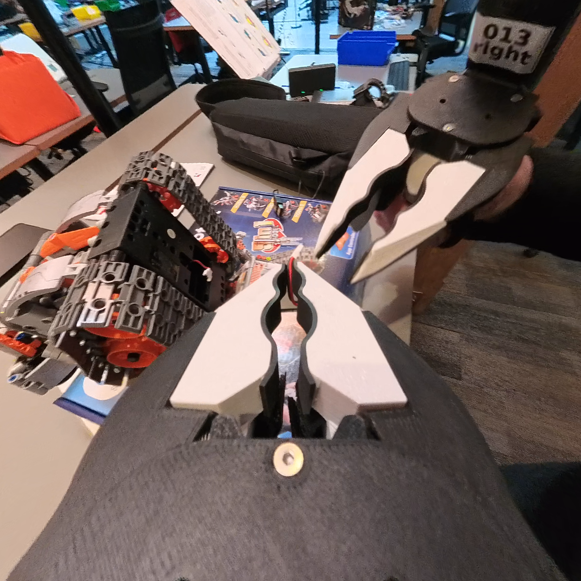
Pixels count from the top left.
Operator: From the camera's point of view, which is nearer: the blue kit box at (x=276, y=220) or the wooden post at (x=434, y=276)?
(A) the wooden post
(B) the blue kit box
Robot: (B)
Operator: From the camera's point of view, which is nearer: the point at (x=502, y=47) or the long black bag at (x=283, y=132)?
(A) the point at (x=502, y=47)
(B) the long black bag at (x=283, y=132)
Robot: (A)
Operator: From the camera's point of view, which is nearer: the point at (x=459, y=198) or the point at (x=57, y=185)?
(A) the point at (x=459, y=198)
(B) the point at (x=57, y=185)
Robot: (A)
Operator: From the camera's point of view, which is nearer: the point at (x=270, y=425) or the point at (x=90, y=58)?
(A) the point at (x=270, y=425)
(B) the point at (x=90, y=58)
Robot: (A)
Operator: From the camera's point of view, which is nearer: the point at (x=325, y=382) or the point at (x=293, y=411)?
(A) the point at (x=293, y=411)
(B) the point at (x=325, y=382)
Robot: (B)
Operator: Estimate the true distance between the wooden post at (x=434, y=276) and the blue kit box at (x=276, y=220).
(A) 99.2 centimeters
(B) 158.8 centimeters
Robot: (A)
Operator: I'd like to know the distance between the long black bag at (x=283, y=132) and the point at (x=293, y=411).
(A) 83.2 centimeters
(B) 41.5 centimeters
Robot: (B)
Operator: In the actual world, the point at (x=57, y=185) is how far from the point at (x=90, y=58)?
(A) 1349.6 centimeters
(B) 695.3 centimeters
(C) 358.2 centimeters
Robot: (B)
